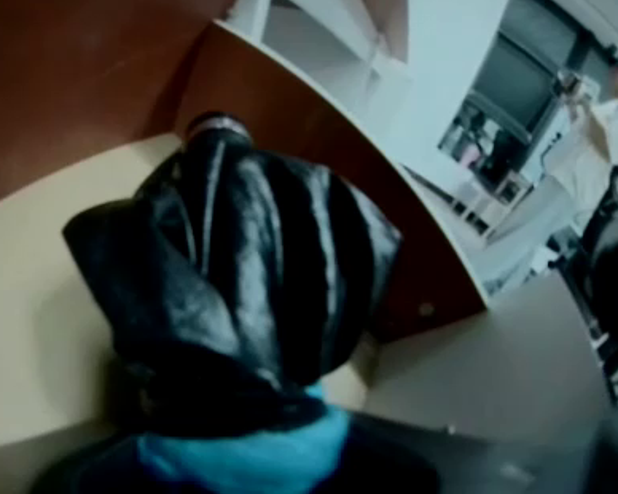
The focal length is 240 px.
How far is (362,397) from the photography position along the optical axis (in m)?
0.165

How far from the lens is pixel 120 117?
119 millimetres

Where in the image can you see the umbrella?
[241, 273]

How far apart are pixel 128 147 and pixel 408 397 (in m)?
0.268

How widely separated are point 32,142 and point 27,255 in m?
0.062

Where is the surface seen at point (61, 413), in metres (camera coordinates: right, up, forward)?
(-0.095, -0.065, 0.047)

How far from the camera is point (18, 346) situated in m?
0.046

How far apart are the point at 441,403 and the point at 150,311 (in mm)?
166

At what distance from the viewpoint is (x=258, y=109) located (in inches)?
5.93

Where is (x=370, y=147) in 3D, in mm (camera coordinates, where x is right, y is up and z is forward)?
(37, 58, 144)

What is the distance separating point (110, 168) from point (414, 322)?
251 millimetres

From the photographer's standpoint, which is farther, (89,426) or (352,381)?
(352,381)

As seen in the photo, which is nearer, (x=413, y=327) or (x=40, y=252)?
(x=40, y=252)

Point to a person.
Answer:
(615, 139)

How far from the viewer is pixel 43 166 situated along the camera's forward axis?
0.084 m

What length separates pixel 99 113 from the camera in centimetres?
10.2

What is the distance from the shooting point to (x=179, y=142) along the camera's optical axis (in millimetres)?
177

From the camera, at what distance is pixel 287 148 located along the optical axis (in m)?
0.159

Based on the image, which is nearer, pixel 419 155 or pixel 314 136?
pixel 314 136
